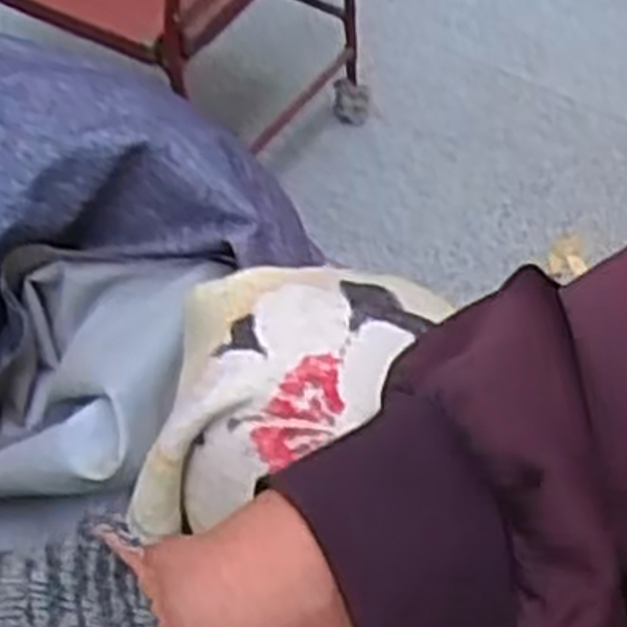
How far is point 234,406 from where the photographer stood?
16.58 inches

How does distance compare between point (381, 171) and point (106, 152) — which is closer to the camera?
point (106, 152)

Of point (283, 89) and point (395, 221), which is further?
point (283, 89)

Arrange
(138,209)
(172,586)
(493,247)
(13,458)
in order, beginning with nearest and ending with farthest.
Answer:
(172,586) < (13,458) < (138,209) < (493,247)

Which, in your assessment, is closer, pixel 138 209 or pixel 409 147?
pixel 138 209

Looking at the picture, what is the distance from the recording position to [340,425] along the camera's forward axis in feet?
1.349

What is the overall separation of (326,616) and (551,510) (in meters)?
0.058

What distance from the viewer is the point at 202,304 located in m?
0.468

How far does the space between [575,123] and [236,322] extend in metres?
0.781

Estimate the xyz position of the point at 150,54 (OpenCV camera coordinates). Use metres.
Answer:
(-0.113, -0.182, 0.819)

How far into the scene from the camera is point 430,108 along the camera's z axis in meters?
1.155

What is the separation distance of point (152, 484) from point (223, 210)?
20.0 centimetres

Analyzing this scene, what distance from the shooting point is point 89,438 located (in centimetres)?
55.5

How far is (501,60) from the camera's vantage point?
1.184m

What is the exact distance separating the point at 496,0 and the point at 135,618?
1.094 metres

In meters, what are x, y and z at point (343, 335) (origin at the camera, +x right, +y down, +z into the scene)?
(0.011, 0.008, 0.424)

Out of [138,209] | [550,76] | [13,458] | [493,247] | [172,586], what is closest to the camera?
[172,586]

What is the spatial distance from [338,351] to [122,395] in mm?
161

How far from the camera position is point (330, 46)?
119.4 centimetres

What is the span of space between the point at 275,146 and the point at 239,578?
86.0 cm

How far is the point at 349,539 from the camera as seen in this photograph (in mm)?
291

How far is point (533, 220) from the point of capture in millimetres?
1056

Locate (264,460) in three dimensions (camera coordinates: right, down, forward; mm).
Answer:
(-17, 52, 418)
